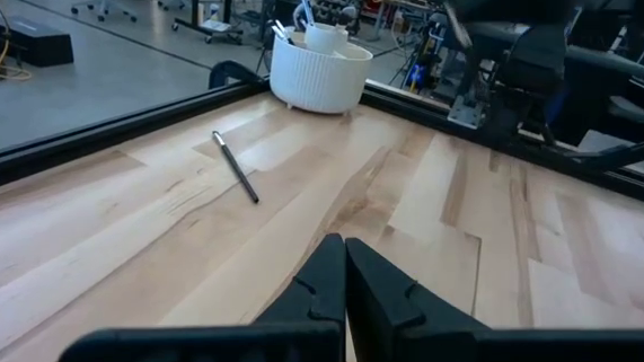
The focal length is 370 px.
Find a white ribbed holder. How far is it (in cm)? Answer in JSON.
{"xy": [317, 79], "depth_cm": 51.1}
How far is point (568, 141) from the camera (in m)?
0.840
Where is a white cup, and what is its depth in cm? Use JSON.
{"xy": [325, 38], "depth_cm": 52.1}
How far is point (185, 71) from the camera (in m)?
3.139
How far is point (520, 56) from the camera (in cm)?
51.4
